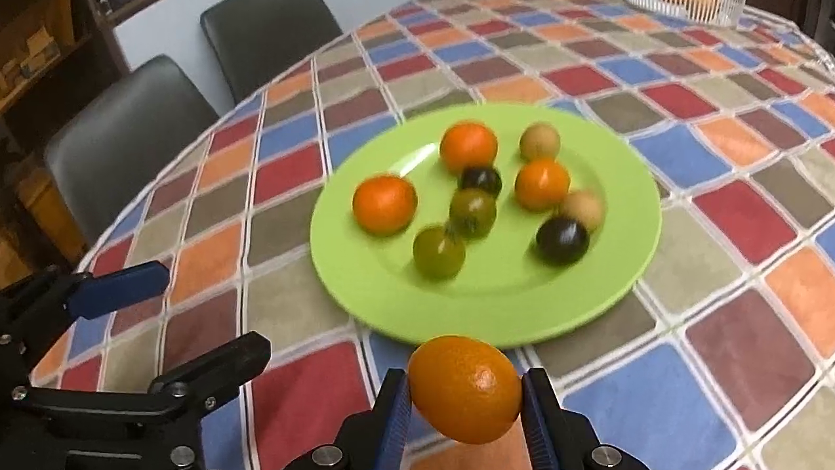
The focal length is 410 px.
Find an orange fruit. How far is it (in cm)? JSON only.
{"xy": [464, 385], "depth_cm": 11.3}
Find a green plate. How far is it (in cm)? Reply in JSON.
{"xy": [504, 299], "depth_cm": 20.5}
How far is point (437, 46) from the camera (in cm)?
49.3
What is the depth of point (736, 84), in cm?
36.6
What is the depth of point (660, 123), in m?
0.32
